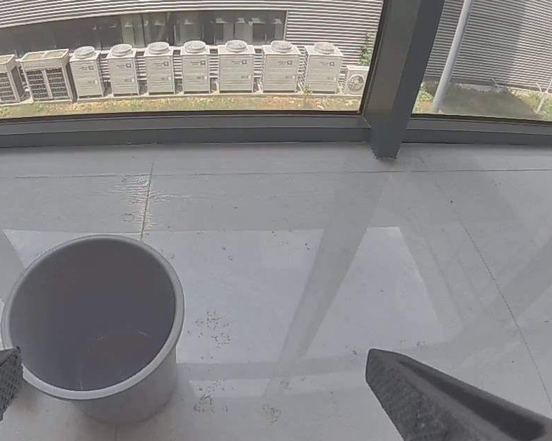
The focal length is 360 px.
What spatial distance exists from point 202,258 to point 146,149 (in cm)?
40.9

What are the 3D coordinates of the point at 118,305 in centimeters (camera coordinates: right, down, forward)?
(-25.0, 14.3, 55.3)

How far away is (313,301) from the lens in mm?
712

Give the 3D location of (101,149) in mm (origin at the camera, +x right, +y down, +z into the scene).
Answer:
(-493, -197, 945)

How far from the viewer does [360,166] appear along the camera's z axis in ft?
3.287

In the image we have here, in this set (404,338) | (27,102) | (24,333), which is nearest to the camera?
(24,333)

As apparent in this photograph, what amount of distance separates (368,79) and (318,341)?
2.418ft

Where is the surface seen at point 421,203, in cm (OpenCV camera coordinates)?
(37.1, -3.7, 92.7)

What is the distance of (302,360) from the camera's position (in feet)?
2.071

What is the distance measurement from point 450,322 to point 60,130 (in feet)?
3.550

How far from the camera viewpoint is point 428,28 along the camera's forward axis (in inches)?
30.32

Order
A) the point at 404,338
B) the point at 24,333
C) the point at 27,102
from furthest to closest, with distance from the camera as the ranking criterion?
the point at 27,102
the point at 404,338
the point at 24,333

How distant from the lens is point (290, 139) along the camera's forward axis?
102.7 cm

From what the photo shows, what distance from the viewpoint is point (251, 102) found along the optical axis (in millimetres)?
1013

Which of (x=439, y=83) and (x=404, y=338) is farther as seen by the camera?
(x=439, y=83)

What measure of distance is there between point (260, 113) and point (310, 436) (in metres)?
0.821

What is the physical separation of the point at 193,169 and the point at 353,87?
1.706ft

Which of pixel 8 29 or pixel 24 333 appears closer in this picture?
pixel 24 333

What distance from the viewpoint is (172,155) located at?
0.957 meters

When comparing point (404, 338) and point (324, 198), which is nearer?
point (404, 338)

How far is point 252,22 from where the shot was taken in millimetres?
852

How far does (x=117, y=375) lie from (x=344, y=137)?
0.845 meters

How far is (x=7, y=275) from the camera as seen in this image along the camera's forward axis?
640 millimetres
